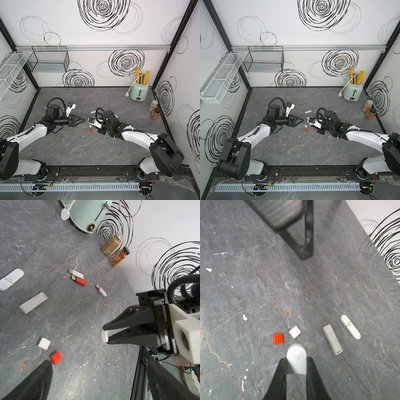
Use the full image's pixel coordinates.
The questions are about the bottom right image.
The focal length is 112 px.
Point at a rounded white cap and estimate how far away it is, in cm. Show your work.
Location: (296, 355)
Endpoints: (286, 359), (306, 359)
Span in pixels = 306 - 286 = 20 px
Physical span ~ 1.6 cm
Depth = focal length * physical span / span in pixels = 112 * 1.6 / 20 = 9.0 cm
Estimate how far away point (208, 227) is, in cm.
25.9
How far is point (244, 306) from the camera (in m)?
0.214
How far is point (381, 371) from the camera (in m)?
0.245
